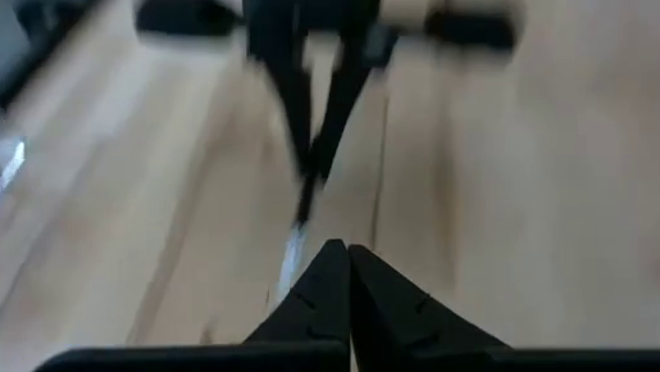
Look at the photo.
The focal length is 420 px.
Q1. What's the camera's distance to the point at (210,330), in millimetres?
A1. Approx. 219mm

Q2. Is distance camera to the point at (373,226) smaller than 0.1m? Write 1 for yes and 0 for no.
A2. 0

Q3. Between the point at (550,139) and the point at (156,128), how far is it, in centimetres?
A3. Approx. 28.4cm

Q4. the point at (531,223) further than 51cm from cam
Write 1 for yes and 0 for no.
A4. 0

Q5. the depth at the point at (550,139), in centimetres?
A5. Approx. 26.0cm

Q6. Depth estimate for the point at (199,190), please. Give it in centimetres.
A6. Approx. 28.0cm

